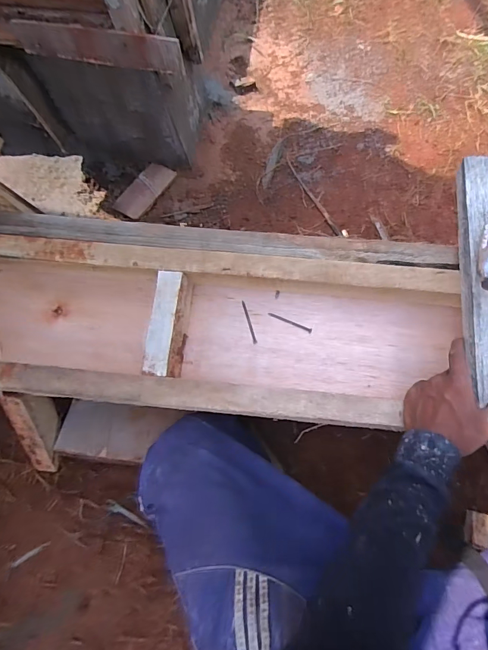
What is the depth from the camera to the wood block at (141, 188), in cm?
106.0
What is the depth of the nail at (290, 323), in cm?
62.4
